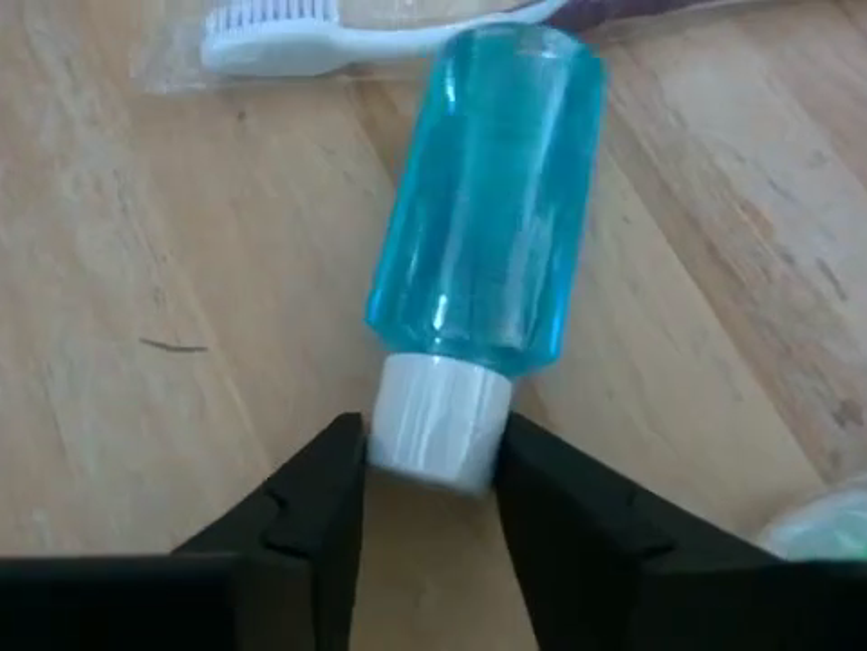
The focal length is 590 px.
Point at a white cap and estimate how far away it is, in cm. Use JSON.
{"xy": [443, 398], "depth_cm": 9.0}
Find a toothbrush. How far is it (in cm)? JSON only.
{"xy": [270, 37], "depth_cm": 12.7}
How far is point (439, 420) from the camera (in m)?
0.090
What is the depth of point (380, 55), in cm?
13.2
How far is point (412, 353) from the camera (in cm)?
9.3
